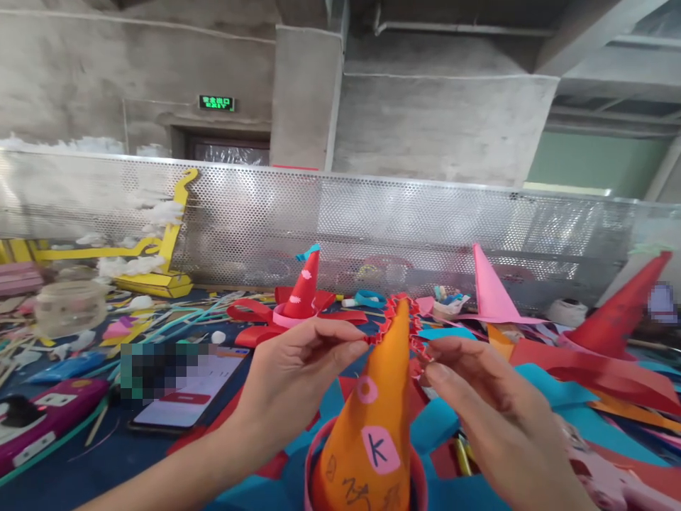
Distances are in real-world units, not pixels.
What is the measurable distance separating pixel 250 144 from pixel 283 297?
2.280 meters

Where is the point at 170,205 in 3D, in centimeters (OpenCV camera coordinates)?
(-44.3, -17.1, 58.8)

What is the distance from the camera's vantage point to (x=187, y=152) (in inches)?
88.00

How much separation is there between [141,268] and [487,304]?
93.3cm

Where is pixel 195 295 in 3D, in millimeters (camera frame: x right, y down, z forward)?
(-427, 158, 667)

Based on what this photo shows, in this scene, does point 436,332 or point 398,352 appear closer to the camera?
point 398,352

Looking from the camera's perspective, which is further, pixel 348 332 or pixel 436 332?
pixel 436 332

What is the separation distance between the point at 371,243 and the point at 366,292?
0.712ft

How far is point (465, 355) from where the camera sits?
19.3 centimetres

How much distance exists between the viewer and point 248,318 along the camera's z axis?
51.3cm

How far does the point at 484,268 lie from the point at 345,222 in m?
0.443

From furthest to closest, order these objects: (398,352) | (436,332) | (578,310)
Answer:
1. (578,310)
2. (436,332)
3. (398,352)

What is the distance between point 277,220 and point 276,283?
11.45 inches

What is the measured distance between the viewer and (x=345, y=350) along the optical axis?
175 millimetres

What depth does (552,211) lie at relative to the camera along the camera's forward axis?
2.117 ft

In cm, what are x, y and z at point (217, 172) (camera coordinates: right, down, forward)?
(-35.9, -32.2, 65.4)

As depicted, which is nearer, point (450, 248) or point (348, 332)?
point (348, 332)

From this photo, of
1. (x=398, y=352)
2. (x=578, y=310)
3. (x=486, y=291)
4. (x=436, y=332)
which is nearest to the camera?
(x=398, y=352)

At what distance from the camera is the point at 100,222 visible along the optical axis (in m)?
0.695

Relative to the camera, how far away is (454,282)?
74.7 cm

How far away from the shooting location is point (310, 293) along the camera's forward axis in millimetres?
511

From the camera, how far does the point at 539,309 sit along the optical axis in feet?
2.403

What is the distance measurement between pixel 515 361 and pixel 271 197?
0.810m
